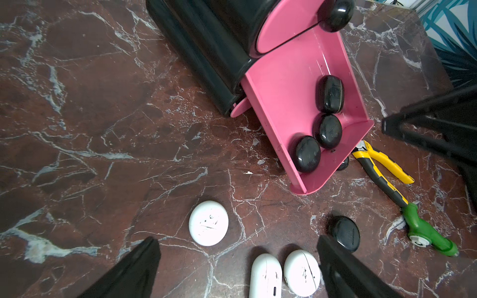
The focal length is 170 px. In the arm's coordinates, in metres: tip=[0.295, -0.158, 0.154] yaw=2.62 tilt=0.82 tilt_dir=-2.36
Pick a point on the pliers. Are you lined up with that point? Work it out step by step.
Pliers: pixel (365, 153)
Going straight down, the gripper lands at: (210, 223)
Error right in the image ~ 0.271 m
Error up in the image ~ 0.104 m
Image right, in the arm's axes = (cos(yaw), sin(yaw)) = (cos(2.62), sin(2.62)) = (-0.867, 0.498)
Image up, in the arm's axes = (-sin(yaw), cos(yaw)) = (-0.498, -0.867)
Move = error right * image right + error up * image up = 0.271 * (-0.867, 0.498) + 0.104 * (-0.498, -0.867) = (-0.287, 0.045) m
Target = tip + move = (0.295, -0.158) + (-0.287, 0.045) = (0.008, -0.113) m
Length of the move = sqrt((-0.287)**2 + 0.045**2) = 0.291 m
Lined up (within 0.02 m)? 0.291 >= 0.02, so no
